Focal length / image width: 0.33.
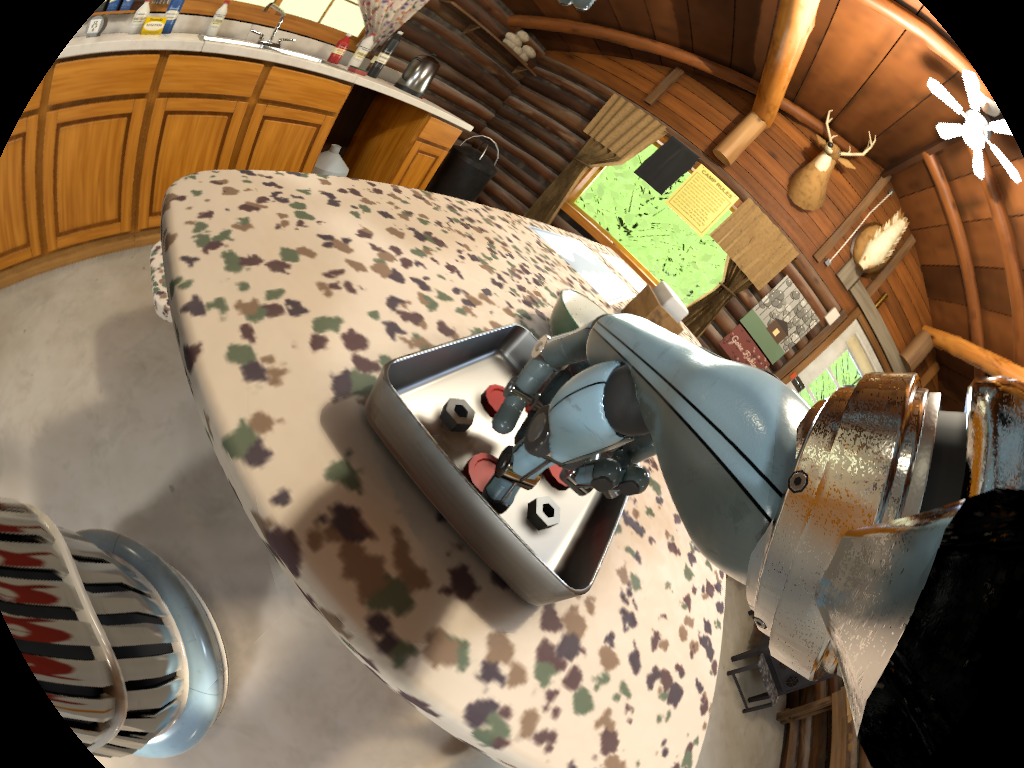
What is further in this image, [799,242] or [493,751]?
[799,242]

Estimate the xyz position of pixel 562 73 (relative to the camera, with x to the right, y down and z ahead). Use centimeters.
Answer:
(45.2, -278.2, 209.2)

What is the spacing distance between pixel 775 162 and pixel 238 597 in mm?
3613

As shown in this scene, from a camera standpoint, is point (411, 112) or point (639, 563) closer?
point (639, 563)

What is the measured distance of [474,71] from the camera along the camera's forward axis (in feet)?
6.241

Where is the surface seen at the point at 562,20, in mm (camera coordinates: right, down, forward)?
(379, -2727, 1445)

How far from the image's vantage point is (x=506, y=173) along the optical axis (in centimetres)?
270.3

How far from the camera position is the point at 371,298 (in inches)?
10.38

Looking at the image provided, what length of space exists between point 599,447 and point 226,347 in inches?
8.31

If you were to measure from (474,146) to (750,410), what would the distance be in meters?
3.579

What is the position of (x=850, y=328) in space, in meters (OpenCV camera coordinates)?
(2.598, -0.426, 1.630)

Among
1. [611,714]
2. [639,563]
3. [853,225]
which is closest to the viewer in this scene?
[611,714]

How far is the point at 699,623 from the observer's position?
0.243 m

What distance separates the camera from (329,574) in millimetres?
123

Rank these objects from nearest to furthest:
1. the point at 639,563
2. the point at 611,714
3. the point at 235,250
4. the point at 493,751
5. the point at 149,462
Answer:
1. the point at 493,751
2. the point at 611,714
3. the point at 235,250
4. the point at 639,563
5. the point at 149,462

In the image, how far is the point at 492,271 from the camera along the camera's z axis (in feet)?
1.498

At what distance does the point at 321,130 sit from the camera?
1.063m

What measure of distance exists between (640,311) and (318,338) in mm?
637

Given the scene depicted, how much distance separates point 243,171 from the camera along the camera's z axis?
25.2cm

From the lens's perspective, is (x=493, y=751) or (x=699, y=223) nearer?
(x=493, y=751)

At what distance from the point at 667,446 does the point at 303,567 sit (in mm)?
156

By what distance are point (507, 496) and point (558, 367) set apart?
0.275ft

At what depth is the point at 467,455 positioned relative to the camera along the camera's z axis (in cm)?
22.0
